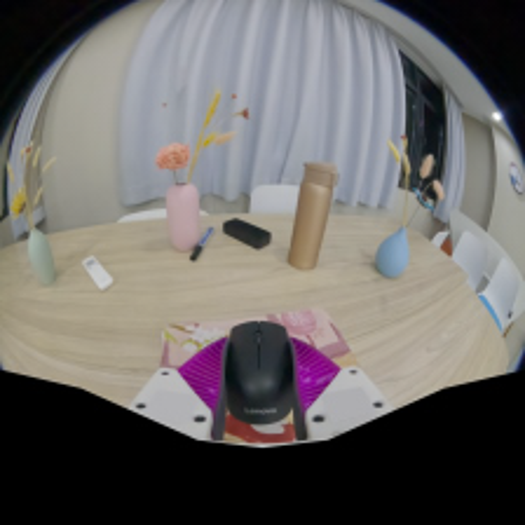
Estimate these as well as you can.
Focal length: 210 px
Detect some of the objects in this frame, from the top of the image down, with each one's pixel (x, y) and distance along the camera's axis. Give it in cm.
pink flower: [176, 155]; 29.8 cm
pink vase: [183, 198]; 36.4 cm
white chair: [266, 198]; 97.6 cm
brown bottle: [315, 200]; 34.0 cm
white chair: [155, 214]; 60.4 cm
black case: [237, 228]; 49.2 cm
blue vase: [392, 256]; 39.1 cm
white remote control: [92, 266]; 33.3 cm
pink floral book: [317, 329]; 29.1 cm

